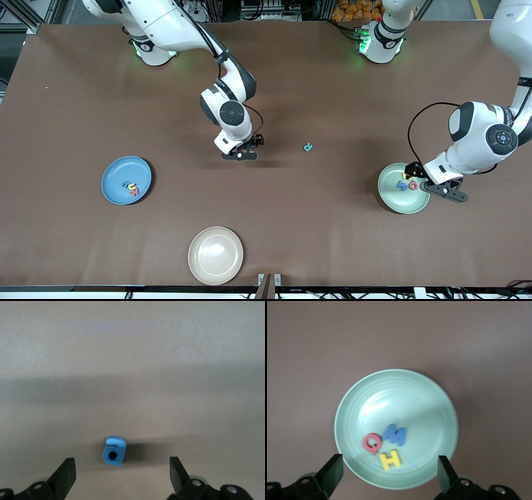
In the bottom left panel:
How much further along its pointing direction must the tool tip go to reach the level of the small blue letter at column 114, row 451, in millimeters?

18 millimeters forward.

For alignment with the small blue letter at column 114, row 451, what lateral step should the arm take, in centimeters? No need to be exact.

About 1 centimeter to the left, I think.

